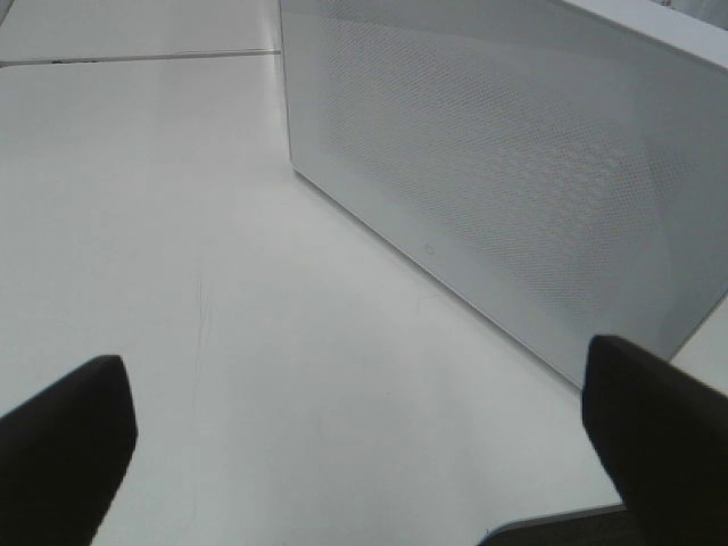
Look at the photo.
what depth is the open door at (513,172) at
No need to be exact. I'd estimate 34cm.
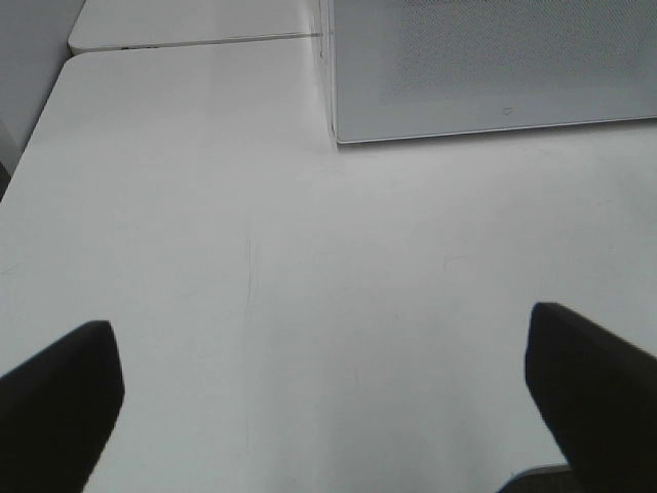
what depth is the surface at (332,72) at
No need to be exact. I'd estimate 49cm.
